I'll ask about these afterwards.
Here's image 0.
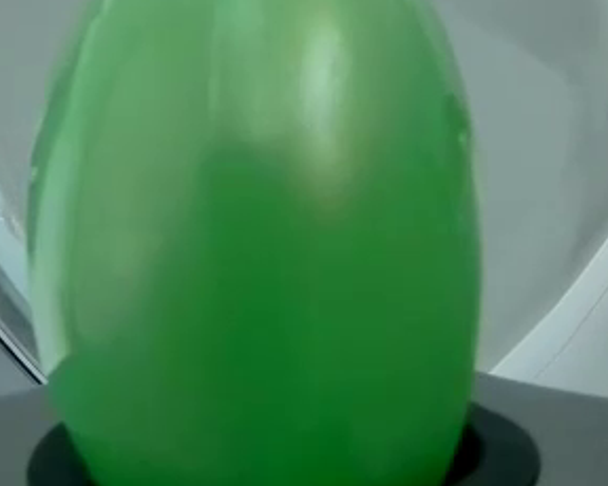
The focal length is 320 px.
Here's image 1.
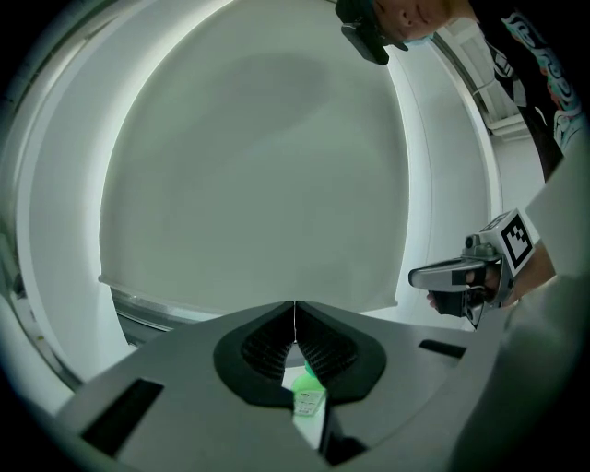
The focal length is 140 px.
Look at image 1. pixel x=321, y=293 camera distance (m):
0.287
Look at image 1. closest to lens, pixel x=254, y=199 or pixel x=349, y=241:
pixel x=254, y=199
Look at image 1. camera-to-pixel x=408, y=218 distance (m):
0.320
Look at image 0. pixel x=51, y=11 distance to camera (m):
0.151
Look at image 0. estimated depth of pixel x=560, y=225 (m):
0.373
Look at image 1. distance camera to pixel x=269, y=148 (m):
0.240
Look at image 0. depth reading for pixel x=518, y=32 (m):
0.266
